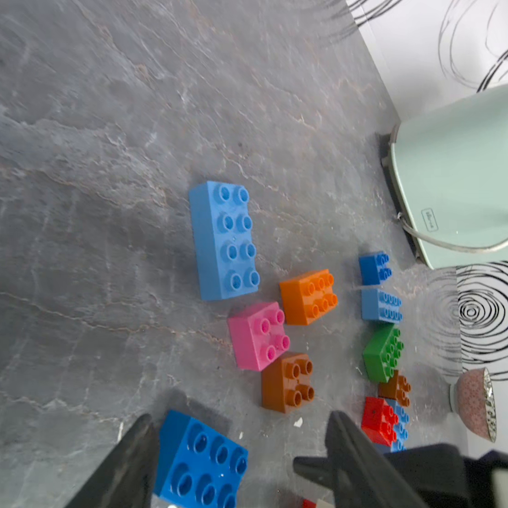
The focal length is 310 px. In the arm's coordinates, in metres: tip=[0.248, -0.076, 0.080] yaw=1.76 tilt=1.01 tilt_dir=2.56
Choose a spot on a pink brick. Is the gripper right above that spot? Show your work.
Pink brick: at (260, 341)
Spot straight below the gripper: (123, 384)
Gap right in the image ~ 0.077 m
Gap up in the image ~ 0.014 m
Image right, in the arm's axes = (cos(yaw), sin(yaw)) = (cos(1.76), sin(1.76)) = (-0.188, 0.982)
Image up, in the arm's axes = (-sin(yaw), cos(yaw)) = (-0.982, -0.188)
Move = gap right * image right + gap up * image up = 0.077 * (-0.188, 0.982) + 0.014 * (-0.982, -0.188) = (-0.028, 0.073) m
Goal = tip + move = (0.248, -0.076) + (-0.028, 0.073) = (0.220, -0.003) m
Length of the move = sqrt((-0.028)**2 + 0.073**2) = 0.078 m
Lined up (within 0.02 m)? 0.078 >= 0.02, so no
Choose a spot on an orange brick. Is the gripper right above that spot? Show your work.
Orange brick: at (309, 299)
Spot straight below the gripper: (123, 384)
Gap right in the image ~ 0.136 m
Gap up in the image ~ 0.038 m
Image right, in the arm's axes = (cos(yaw), sin(yaw)) = (cos(1.76), sin(1.76)) = (-0.188, 0.982)
Image up, in the arm's axes = (-sin(yaw), cos(yaw)) = (-0.982, -0.188)
Move = gap right * image right + gap up * image up = 0.136 * (-0.188, 0.982) + 0.038 * (-0.982, -0.188) = (-0.063, 0.126) m
Goal = tip + move = (0.248, -0.076) + (-0.063, 0.126) = (0.185, 0.050) m
Length of the move = sqrt((-0.063)**2 + 0.126**2) = 0.141 m
Lined up (within 0.02 m)? 0.141 >= 0.02, so no
